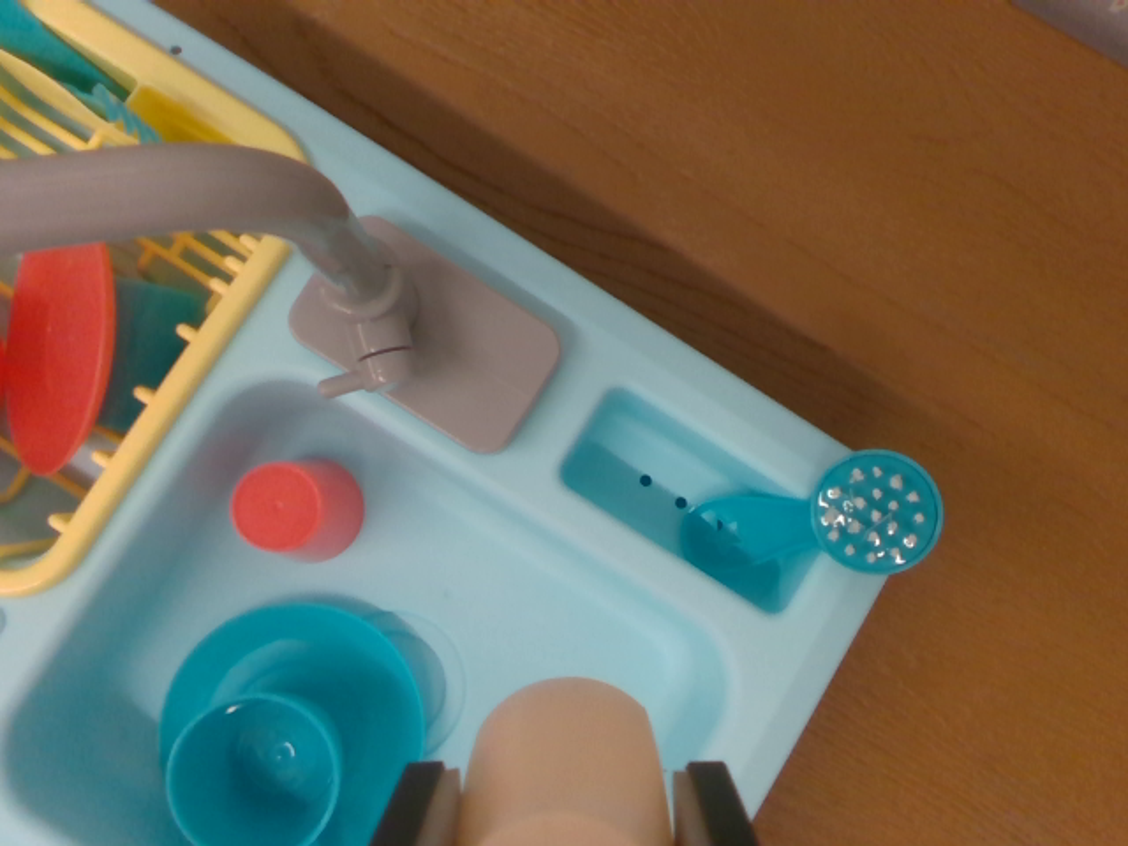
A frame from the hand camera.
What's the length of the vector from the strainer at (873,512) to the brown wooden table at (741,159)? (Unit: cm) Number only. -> 20.0
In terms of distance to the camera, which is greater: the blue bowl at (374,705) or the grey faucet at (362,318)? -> blue bowl
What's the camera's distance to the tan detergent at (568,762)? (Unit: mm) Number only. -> 138
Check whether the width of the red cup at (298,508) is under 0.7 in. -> no
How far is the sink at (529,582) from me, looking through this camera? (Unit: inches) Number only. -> 16.8
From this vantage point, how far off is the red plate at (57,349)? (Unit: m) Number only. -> 0.382
